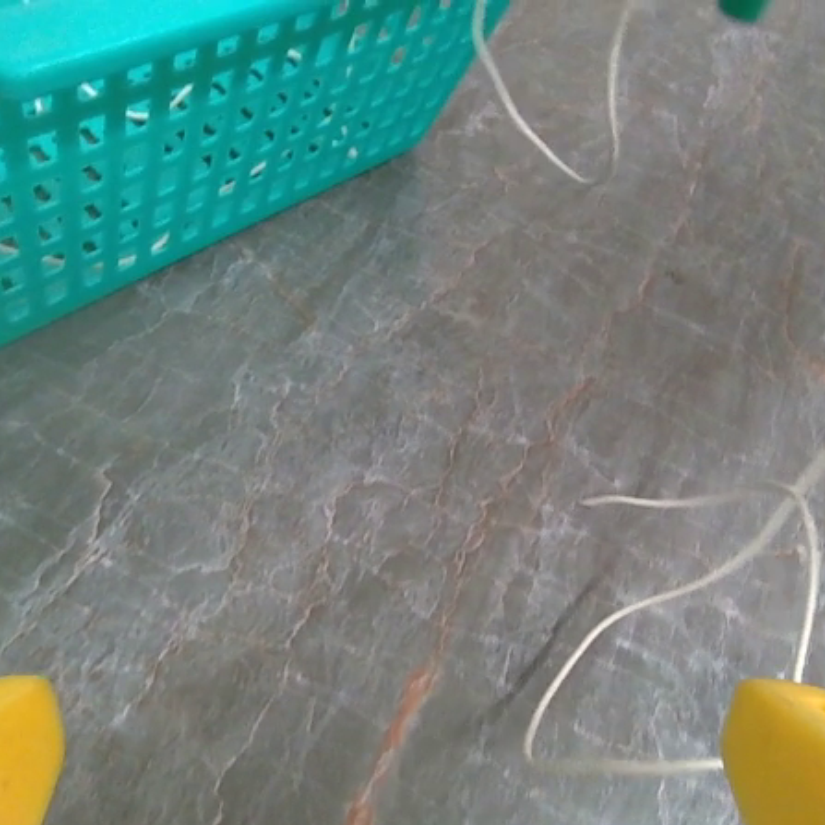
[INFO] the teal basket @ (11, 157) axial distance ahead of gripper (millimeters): 75
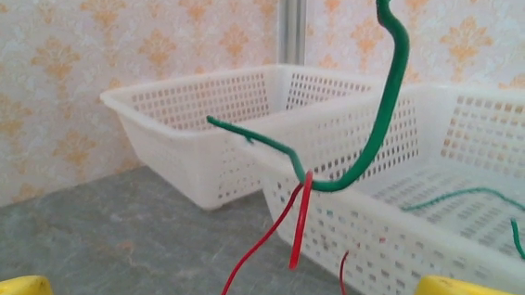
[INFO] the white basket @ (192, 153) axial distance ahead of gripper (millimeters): 236
